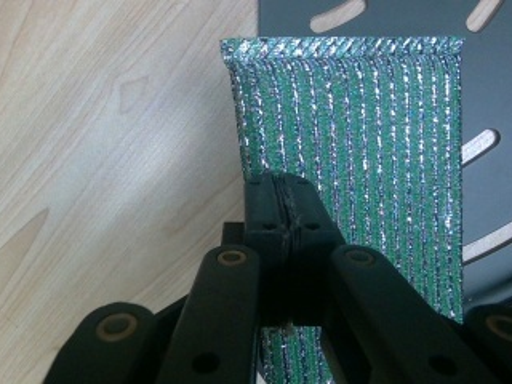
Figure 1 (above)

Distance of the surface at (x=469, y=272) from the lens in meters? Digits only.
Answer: 0.159
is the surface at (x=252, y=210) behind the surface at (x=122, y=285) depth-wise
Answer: no
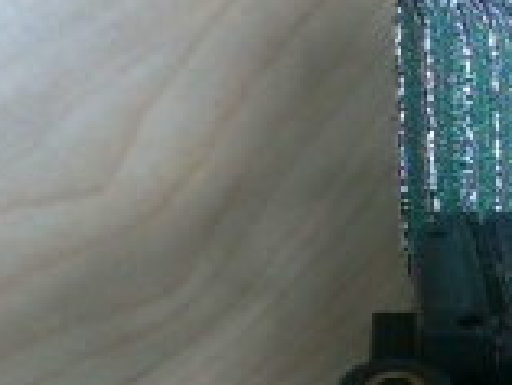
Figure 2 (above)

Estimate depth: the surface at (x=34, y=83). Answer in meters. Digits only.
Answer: 0.153
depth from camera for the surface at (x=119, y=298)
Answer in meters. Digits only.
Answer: 0.153
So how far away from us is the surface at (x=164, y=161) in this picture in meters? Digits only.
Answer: 0.154
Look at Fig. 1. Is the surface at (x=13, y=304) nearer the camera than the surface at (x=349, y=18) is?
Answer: no
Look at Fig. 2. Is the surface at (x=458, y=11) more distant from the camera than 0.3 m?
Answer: no
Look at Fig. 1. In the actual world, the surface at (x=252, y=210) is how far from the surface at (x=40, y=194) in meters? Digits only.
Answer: 0.135
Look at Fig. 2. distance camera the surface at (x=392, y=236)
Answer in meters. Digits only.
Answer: 0.154
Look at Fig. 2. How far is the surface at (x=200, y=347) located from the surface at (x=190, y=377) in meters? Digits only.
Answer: 0.007
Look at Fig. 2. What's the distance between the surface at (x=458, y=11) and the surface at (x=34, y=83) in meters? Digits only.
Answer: 0.084
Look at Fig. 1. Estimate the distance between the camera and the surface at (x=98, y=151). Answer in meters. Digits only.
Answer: 0.167
